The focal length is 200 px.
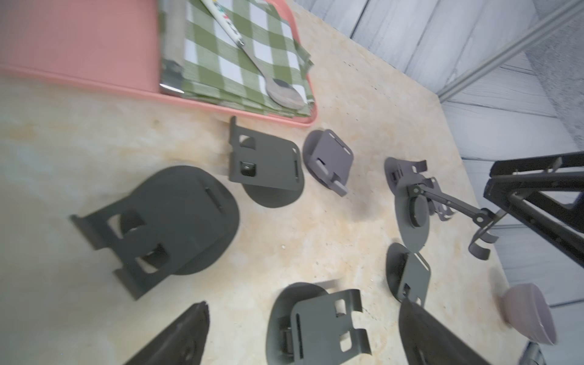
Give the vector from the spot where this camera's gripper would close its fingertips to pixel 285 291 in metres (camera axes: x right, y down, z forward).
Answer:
(-0.013, 0.038, 0.102)

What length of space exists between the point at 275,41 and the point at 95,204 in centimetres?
26.3

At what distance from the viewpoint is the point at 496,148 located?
1.972 feet

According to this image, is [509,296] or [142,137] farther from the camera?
[509,296]

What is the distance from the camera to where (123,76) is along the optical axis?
0.561 feet

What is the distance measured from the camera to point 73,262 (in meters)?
0.13

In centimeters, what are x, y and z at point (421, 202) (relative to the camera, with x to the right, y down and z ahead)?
(13.5, 1.0, 22.4)

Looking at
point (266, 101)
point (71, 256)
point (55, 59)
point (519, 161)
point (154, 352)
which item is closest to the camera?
point (154, 352)

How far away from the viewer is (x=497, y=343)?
0.42 meters

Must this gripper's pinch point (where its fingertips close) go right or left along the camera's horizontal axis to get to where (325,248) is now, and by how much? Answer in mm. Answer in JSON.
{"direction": "right", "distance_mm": 32}

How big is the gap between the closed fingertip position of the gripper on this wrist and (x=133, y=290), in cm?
10.6

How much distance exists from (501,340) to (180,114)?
69.7cm

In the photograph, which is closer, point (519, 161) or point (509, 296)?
point (519, 161)

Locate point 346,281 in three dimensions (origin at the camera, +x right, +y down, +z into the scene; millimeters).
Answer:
(57, 98, 244)

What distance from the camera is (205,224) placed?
16.0 cm

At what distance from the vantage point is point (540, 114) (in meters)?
0.54

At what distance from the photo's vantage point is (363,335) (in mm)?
206

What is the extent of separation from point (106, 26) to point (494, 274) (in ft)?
2.67

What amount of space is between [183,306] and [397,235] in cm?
30.2

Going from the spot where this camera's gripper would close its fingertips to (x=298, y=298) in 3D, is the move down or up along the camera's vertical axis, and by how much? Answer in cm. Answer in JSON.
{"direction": "down", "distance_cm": 4.7}

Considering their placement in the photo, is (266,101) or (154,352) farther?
(266,101)

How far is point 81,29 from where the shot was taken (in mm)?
163

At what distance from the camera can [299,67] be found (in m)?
0.29

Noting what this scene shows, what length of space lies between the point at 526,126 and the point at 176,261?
84.9cm

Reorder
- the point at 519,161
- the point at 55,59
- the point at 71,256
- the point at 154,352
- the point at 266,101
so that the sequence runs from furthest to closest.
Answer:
the point at 266,101 → the point at 519,161 → the point at 55,59 → the point at 71,256 → the point at 154,352

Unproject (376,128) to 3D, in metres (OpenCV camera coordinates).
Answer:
(0.151, -0.119, 0.399)

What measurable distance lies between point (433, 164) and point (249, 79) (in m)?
0.48
